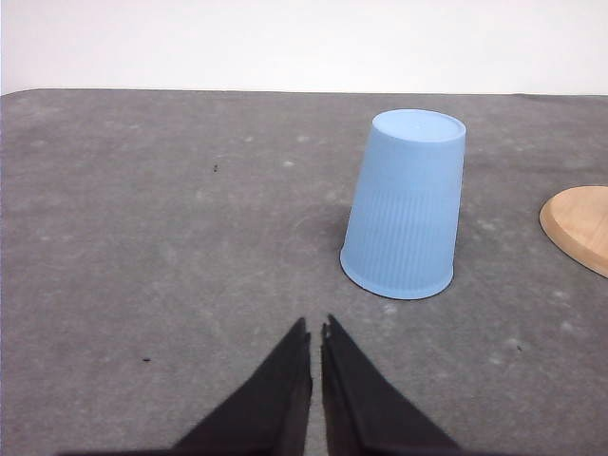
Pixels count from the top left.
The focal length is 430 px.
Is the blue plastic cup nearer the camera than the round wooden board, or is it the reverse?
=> The nearer one is the blue plastic cup.
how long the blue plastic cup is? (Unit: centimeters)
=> It's about 12.7 cm long.
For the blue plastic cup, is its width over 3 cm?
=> yes
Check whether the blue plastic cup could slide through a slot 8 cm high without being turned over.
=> no
